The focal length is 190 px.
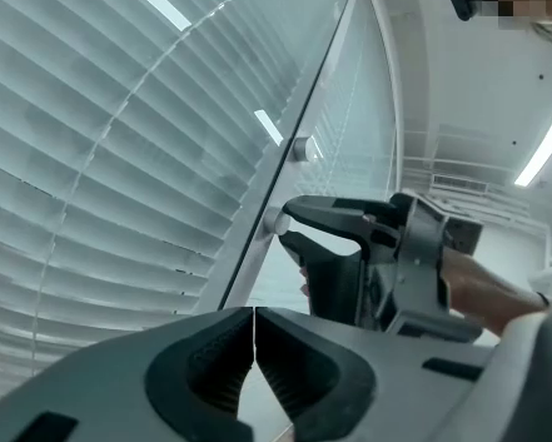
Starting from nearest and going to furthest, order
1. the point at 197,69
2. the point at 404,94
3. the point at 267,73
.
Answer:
1. the point at 197,69
2. the point at 267,73
3. the point at 404,94

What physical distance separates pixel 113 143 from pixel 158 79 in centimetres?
6.5

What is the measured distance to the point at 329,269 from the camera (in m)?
0.172

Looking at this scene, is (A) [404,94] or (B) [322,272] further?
(A) [404,94]

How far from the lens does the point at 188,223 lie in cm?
16.8

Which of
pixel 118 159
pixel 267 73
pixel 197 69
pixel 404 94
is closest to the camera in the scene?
pixel 118 159

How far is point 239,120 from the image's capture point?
18.9 centimetres

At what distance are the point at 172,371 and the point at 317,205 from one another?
17.2 centimetres

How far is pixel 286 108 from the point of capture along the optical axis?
0.242m

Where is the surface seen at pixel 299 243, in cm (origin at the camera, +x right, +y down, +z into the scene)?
(2.6, 2.5, 20.8)

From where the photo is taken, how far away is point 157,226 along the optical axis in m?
0.143

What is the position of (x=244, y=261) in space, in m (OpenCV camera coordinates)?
(-0.036, 0.047, 0.216)

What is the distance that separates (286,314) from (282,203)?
0.172 metres

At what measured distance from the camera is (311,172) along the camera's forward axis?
1.192ft

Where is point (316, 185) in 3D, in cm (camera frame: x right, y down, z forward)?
(8.5, -7.3, 39.5)

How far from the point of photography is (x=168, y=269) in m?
0.159

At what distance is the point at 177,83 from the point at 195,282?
19.6 centimetres

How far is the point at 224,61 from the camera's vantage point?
0.153 metres

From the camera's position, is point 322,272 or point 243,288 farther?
point 243,288

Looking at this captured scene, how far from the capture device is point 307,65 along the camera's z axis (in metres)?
0.263

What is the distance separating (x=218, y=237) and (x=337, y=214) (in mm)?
124

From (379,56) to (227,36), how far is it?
136.9 cm

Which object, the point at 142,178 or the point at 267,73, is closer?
the point at 142,178
